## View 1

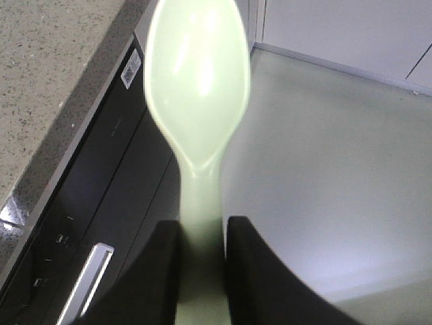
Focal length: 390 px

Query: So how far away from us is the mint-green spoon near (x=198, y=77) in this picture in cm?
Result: approx. 12.0 cm
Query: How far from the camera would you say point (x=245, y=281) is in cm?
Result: approx. 8.9 cm
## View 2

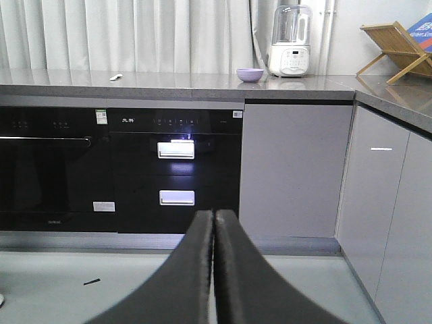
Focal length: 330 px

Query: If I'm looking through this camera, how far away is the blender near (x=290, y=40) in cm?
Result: approx. 181.6 cm
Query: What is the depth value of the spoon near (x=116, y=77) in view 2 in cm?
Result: approx. 166.4 cm
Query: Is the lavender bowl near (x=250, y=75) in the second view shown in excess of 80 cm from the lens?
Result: yes
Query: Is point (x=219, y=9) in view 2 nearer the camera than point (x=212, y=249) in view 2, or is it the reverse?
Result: point (x=212, y=249) in view 2
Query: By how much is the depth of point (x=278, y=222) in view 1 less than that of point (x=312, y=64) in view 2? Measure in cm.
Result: 86.1 cm
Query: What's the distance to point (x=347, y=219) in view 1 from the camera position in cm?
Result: approx. 108.0 cm
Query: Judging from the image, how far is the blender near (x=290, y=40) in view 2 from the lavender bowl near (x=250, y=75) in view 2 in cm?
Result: approx. 43.1 cm
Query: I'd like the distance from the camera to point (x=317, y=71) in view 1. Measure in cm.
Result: approx. 122.9 cm
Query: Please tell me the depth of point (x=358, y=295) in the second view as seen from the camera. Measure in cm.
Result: approx. 142.9 cm
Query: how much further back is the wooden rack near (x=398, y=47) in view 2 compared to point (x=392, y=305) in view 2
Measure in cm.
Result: approx. 48.9 cm
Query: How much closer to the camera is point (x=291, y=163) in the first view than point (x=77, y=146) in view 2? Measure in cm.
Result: 35.1 cm
